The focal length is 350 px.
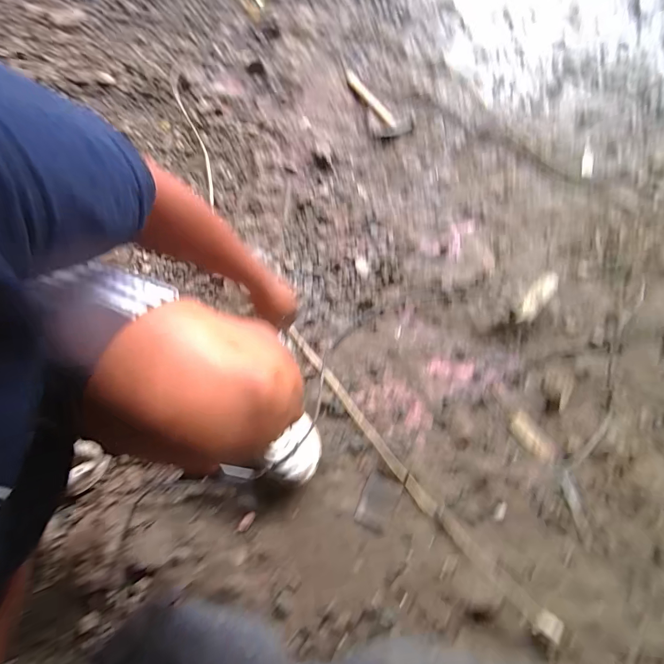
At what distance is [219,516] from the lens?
718mm

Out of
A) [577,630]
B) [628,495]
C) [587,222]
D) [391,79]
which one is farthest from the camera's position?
[391,79]

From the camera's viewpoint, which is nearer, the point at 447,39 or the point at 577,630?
the point at 577,630

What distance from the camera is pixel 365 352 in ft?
2.61

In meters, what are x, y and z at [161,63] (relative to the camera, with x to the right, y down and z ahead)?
(-0.476, -0.747, 0.985)

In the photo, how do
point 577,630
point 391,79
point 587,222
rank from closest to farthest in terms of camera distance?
point 577,630 < point 587,222 < point 391,79

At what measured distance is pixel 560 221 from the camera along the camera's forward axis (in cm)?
87.7

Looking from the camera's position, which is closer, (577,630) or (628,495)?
(577,630)

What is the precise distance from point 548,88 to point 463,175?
40.4cm

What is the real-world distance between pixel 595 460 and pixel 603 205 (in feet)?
2.03

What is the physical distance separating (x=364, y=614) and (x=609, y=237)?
39.55 inches

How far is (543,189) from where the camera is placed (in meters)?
0.89

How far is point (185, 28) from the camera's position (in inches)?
39.70

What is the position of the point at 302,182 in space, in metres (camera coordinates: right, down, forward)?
(-0.075, -0.387, 0.915)

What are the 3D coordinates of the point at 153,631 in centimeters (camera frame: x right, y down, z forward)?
(-24.4, 40.9, 48.3)

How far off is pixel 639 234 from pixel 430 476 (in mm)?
775

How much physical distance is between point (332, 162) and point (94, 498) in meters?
0.93

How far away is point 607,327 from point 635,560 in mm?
466

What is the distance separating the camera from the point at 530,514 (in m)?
0.72

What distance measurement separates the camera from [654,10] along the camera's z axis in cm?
106.1

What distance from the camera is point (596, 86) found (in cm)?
98.9

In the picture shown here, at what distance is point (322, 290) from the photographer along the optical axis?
834 millimetres

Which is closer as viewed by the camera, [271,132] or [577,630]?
[577,630]
